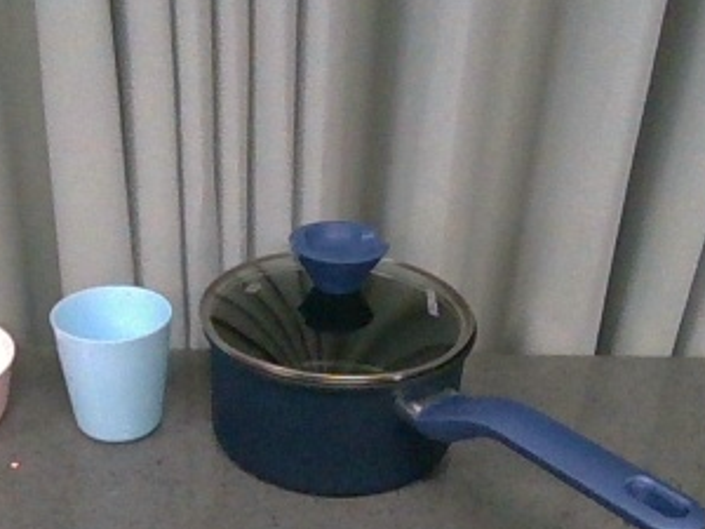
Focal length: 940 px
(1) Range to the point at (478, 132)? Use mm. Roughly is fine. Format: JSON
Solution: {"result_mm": 680}
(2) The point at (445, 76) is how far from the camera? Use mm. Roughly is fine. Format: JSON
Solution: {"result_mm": 649}
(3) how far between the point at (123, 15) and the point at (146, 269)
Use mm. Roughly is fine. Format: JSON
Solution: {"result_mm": 178}
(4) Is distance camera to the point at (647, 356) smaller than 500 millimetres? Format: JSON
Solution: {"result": false}
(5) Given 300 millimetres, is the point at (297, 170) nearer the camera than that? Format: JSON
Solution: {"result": false}
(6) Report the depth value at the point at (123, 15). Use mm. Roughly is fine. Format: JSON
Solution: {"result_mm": 599}
